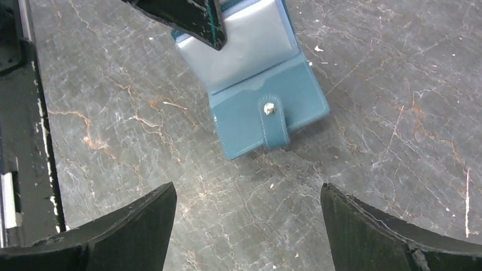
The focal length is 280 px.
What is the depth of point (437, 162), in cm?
28.4
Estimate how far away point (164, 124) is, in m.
0.337
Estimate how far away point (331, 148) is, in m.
0.303
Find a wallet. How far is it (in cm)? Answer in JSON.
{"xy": [266, 97], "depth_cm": 25.2}
